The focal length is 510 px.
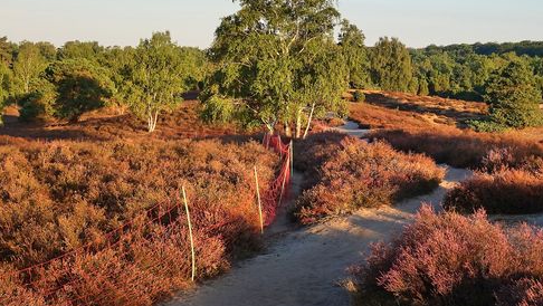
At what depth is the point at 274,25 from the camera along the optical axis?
29.0 meters

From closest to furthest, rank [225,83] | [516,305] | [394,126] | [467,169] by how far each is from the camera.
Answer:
[516,305] < [467,169] < [225,83] < [394,126]

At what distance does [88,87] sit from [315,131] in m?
29.2

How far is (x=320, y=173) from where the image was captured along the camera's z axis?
16.6 metres

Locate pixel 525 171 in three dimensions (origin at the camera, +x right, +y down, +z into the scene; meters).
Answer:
(6.85, 0.49, 13.17)

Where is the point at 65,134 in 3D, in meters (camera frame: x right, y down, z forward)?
(-15.96, -1.54, 41.54)

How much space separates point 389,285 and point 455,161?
568 inches

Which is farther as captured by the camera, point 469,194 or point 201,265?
point 469,194

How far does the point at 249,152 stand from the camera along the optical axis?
19600 mm

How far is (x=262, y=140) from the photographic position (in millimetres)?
27720

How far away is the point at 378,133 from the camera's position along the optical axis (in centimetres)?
2816

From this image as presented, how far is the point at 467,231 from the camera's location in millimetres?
7094

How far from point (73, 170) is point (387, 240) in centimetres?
969

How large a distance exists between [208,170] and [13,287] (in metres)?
8.52

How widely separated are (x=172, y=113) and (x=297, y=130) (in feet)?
97.0

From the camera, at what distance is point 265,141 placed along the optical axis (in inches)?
934

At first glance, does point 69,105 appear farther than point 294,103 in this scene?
Yes

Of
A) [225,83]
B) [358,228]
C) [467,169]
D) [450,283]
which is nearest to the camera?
[450,283]

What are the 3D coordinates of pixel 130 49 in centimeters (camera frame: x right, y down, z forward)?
(-1258, -941, 4692)

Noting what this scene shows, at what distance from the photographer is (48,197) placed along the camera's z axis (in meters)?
13.3

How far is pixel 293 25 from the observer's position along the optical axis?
29550 millimetres

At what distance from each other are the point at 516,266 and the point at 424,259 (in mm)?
1128
